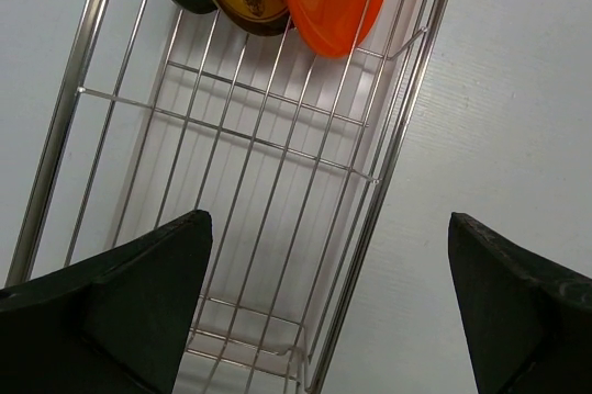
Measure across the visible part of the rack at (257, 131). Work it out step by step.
Physical span ≈ 17.8 cm
Edge pixels: (60, 90), (386, 189)
Span in the image = √((386 - 60)² + (189 - 90)²) = 341 px
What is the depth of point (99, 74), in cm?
35.6
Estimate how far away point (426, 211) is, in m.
0.381
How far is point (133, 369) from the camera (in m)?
0.096
